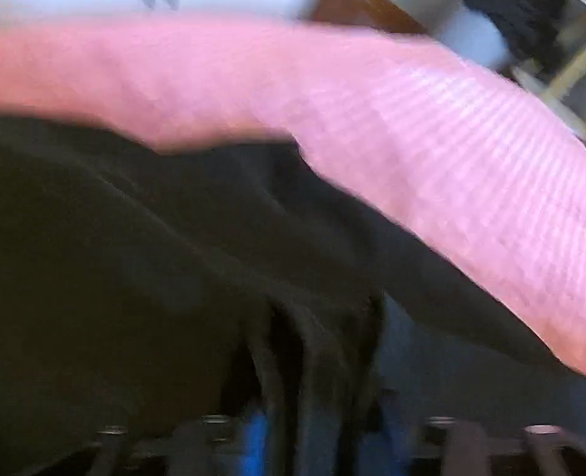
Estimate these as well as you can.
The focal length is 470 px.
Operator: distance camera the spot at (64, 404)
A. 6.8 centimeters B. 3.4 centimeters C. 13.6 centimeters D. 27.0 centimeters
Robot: C
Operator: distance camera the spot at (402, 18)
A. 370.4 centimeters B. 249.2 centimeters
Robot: B
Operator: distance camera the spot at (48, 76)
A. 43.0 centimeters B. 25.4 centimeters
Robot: B
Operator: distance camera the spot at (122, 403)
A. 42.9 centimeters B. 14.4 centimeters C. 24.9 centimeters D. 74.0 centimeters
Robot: B
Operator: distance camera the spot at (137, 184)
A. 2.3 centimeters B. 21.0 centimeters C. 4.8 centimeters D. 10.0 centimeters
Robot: B
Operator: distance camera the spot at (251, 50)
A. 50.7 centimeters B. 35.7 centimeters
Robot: B
